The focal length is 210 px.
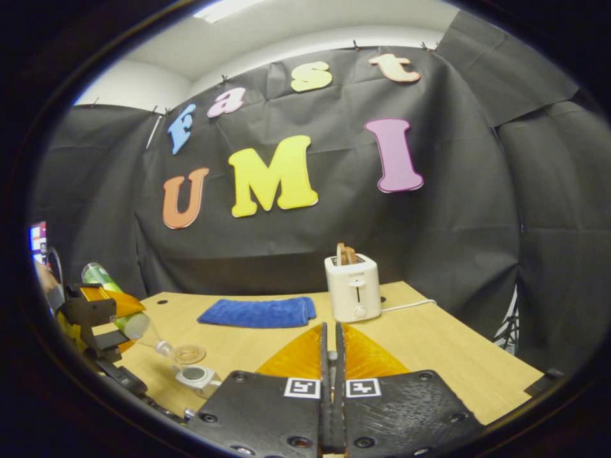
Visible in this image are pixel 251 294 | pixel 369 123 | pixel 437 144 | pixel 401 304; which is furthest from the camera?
pixel 251 294

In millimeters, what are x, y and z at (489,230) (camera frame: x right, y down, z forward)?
(605, -14, 502)

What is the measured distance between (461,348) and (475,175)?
0.609m

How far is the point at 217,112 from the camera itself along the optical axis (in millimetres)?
887

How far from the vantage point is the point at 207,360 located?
0.328 m

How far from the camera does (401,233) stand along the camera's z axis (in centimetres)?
66.1

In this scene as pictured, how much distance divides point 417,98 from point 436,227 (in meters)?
0.578

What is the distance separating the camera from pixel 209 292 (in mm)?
875

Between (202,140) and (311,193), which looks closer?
(311,193)

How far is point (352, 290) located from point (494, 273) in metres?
0.529

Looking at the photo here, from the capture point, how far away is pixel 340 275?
0.468 metres

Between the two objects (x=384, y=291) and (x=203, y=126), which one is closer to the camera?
(x=384, y=291)

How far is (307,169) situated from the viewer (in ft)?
2.430

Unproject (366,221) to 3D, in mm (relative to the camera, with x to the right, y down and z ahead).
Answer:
(205, -31, 682)

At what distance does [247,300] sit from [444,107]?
1.157 m

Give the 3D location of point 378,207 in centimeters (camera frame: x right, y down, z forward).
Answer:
(23.9, -8.7, 66.2)

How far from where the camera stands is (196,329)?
1.591ft

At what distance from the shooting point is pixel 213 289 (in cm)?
86.5

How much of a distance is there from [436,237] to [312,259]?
446mm

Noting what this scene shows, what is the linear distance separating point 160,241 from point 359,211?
990mm

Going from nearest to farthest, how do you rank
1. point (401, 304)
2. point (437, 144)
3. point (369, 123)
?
point (401, 304)
point (437, 144)
point (369, 123)

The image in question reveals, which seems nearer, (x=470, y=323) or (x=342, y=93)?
(x=470, y=323)

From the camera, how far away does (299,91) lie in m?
0.772
